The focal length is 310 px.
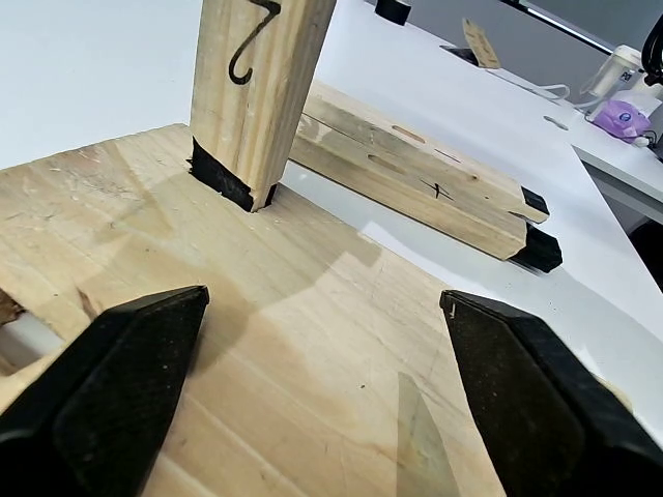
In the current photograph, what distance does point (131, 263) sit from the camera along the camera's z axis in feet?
0.34

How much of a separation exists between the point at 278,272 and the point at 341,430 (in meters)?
0.06

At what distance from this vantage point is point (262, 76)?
0.359 feet

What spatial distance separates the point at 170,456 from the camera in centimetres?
7.5

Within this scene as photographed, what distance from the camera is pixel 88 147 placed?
0.13m

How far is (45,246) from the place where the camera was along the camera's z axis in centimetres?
9.6

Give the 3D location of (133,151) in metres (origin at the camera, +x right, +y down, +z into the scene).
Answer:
(-0.086, -0.052, 0.137)

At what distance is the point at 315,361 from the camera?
0.340 ft

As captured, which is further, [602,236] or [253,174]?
[602,236]

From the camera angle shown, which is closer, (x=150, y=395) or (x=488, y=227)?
(x=150, y=395)

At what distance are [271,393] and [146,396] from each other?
3.5 cm

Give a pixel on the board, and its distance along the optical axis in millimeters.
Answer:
[312,312], 116 millimeters

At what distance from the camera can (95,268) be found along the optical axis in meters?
0.10

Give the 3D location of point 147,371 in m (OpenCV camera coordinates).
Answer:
(-0.040, 0.022, 0.068)

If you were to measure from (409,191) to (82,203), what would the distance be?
6.95 inches

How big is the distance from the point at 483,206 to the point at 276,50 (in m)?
0.18

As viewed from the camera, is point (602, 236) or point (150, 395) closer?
point (150, 395)

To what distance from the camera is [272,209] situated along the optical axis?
0.14m
